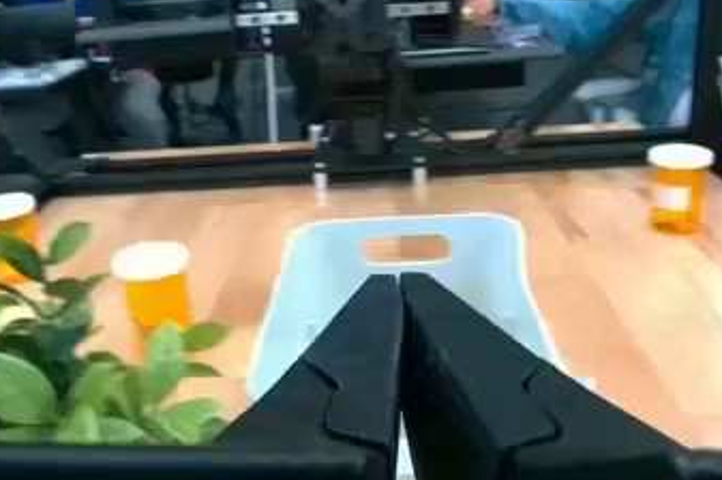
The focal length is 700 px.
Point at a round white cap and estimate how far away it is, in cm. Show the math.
Location: (151, 262)
Endpoints: (112, 261), (187, 261)
Size in the image = 187 − 112 = 75 px
True size ≈ 4.6 cm
Distance from the camera = focal length × true size ÷ size in the image = 700 × 4.6 ÷ 75 = 42.9 cm
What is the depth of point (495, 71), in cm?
104.9
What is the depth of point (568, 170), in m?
0.701
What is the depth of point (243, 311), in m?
0.481
